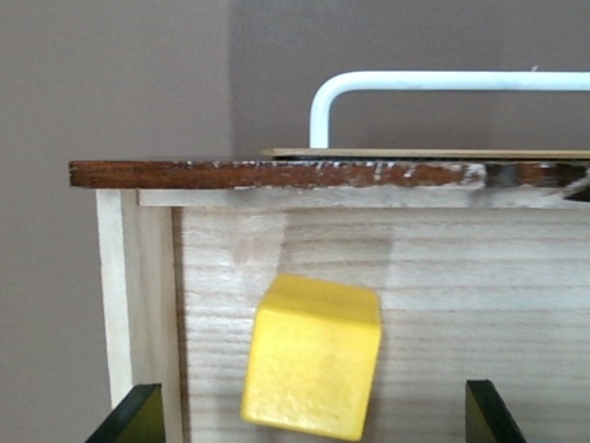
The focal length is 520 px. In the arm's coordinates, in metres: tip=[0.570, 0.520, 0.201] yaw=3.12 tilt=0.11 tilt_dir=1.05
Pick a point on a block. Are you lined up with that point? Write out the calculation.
Block: pixel (312, 355)
Spot straight below the gripper: (324, 339)
Error right in the image ~ -0.005 m
Error up in the image ~ -0.007 m
Image right, in the arm's axes = (cos(yaw), sin(yaw)) = (cos(3.12), sin(3.12)) = (-1.000, 0.022)
Image up, in the arm's axes = (-sin(yaw), cos(yaw)) = (-0.022, -1.000)
Move = error right * image right + error up * image up = -0.005 * (-1.000, 0.022) + (-0.007) * (-0.022, -1.000) = (0.005, 0.007) m
Goal = tip + move = (0.570, 0.520) + (0.005, 0.007) = (0.575, 0.527) m
Distance to move = sqrt(0.005**2 + 0.007**2) = 0.009 m
Lined up (within 0.02 m)? 0.009 < 0.02, so yes
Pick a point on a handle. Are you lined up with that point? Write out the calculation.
Handle: pixel (518, 83)
Spot straight below the gripper: (324, 339)
Error right in the image ~ 0.075 m
Error up in the image ~ 0.097 m
Image right, in the arm's axes = (cos(yaw), sin(yaw)) = (cos(3.12), sin(3.12)) = (-1.000, 0.022)
Image up, in the arm's axes = (-sin(yaw), cos(yaw)) = (-0.022, -1.000)
Move = error right * image right + error up * image up = 0.075 * (-1.000, 0.022) + 0.097 * (-0.022, -1.000) = (-0.077, -0.095) m
Goal = tip + move = (0.570, 0.520) + (-0.077, -0.095) = (0.493, 0.425) m
Distance to move = sqrt((-0.077)**2 + (-0.095)**2) = 0.122 m
Lined up (within 0.02 m)? 0.122 >= 0.02, so no
